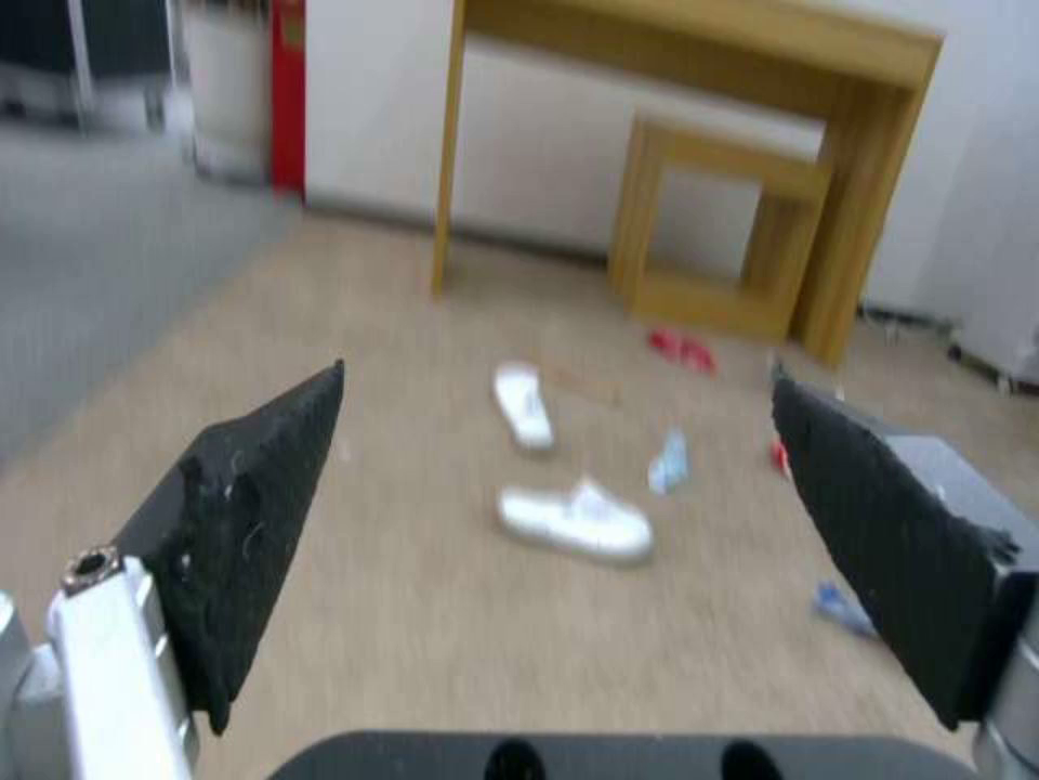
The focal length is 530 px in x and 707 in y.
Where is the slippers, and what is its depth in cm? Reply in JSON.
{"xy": [577, 520], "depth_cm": 88.6}
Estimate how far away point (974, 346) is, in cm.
204.3
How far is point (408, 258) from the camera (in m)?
1.856
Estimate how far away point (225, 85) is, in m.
2.064
